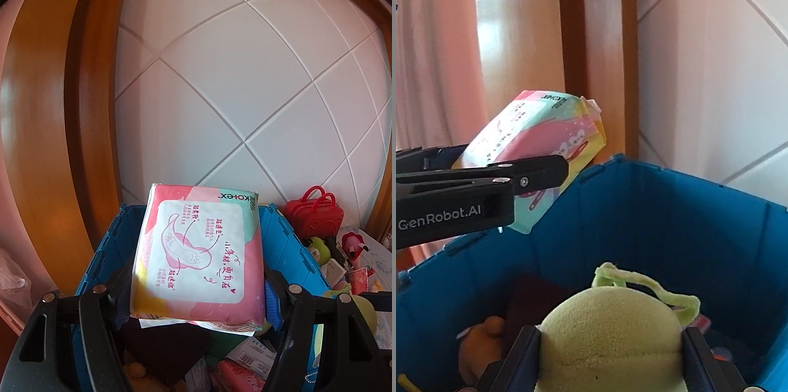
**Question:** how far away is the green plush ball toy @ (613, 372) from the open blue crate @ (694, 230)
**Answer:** 47.2 cm

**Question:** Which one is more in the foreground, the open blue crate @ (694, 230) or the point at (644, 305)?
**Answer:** The point at (644, 305)

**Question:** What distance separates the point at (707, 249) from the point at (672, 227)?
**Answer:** 7.6 cm

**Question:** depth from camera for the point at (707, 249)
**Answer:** 51.8 cm

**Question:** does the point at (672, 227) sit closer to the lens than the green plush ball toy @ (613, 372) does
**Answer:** No

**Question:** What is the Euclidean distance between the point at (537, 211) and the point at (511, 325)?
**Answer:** 20.3 cm

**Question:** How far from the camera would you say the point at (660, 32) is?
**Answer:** 62.1 cm

